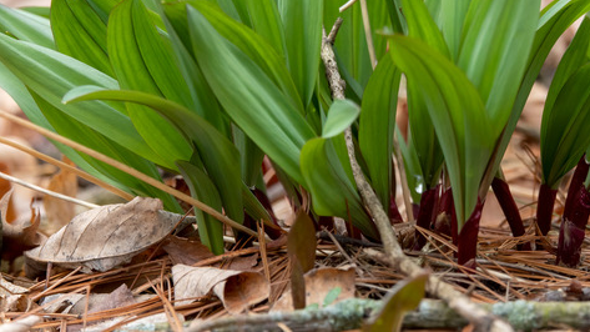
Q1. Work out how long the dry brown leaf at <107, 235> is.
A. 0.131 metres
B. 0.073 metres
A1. B. 0.073 metres

